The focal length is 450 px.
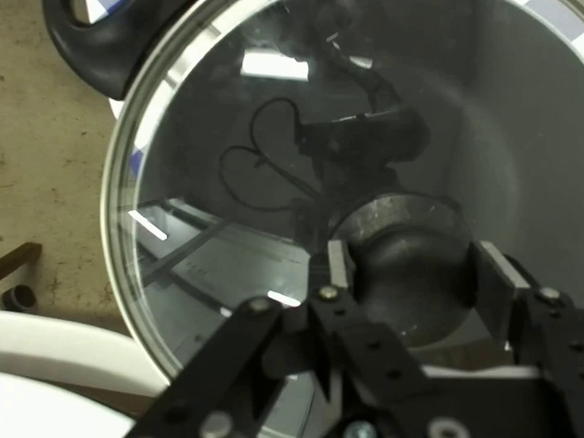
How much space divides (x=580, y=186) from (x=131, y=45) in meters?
0.204

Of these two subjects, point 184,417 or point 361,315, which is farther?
point 361,315

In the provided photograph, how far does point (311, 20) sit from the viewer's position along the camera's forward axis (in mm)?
176

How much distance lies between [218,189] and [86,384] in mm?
622

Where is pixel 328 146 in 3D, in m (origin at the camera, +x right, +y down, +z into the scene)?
(0.016, -0.032, 0.193)

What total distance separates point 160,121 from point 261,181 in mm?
49

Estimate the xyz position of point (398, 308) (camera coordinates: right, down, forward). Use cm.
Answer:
(3.7, 3.1, 15.2)

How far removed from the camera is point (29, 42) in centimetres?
102.4

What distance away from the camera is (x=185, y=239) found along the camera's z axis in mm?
209

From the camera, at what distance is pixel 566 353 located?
91mm

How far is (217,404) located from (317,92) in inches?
5.32

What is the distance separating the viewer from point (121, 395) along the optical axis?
2.181 ft

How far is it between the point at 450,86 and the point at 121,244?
0.522 feet

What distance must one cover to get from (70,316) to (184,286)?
1065 millimetres

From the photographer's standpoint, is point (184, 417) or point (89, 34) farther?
point (89, 34)

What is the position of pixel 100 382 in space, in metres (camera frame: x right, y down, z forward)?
(-0.287, 0.245, 0.693)

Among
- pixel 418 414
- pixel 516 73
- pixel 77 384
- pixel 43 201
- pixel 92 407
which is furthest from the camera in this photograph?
pixel 43 201

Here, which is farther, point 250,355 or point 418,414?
point 250,355

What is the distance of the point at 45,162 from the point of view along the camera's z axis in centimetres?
107.0

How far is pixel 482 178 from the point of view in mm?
194

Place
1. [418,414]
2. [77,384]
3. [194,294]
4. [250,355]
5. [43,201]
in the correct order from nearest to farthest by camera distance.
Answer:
[418,414] → [250,355] → [194,294] → [77,384] → [43,201]

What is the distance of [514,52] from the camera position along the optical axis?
0.176 metres

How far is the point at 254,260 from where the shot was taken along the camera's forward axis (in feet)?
0.690
